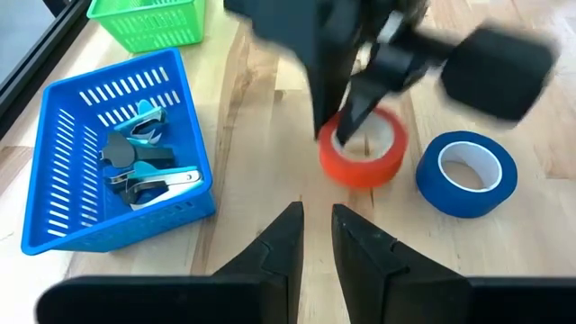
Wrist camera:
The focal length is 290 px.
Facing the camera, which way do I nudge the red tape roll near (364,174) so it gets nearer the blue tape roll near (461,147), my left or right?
left
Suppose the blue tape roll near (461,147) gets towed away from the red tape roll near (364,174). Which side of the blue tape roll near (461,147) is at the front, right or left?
right
